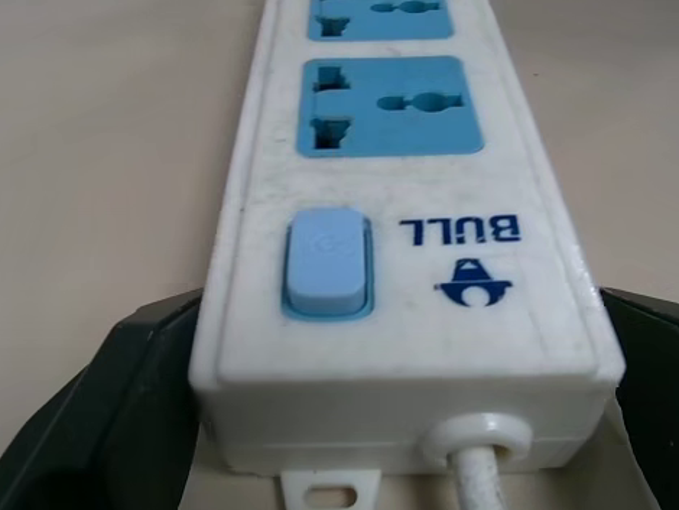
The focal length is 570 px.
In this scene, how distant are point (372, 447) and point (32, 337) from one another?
0.071 metres

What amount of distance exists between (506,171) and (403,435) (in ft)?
0.147

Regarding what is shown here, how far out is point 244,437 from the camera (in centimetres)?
8.0

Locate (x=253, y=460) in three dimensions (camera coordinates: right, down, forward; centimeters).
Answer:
(-1.3, 3.1, 8.6)

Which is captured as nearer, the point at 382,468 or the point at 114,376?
the point at 114,376

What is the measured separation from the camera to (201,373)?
7.2 centimetres

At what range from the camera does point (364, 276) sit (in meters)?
0.076

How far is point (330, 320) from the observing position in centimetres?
7.4

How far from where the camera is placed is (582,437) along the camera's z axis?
0.079m

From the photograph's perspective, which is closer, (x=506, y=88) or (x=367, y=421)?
(x=367, y=421)

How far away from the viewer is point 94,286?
0.117 meters

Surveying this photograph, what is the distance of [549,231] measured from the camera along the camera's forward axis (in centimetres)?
8.3

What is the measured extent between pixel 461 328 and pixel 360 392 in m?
0.015

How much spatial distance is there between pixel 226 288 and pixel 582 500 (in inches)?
2.56

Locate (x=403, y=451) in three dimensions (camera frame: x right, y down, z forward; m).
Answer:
(0.009, 0.029, 0.083)

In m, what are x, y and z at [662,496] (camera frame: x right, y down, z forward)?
(0.045, 0.034, 0.077)

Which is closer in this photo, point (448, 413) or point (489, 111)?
point (448, 413)

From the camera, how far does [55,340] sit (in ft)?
0.358

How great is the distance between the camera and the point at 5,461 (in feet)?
0.196

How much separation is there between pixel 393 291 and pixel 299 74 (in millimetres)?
57

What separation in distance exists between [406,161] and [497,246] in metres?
0.023
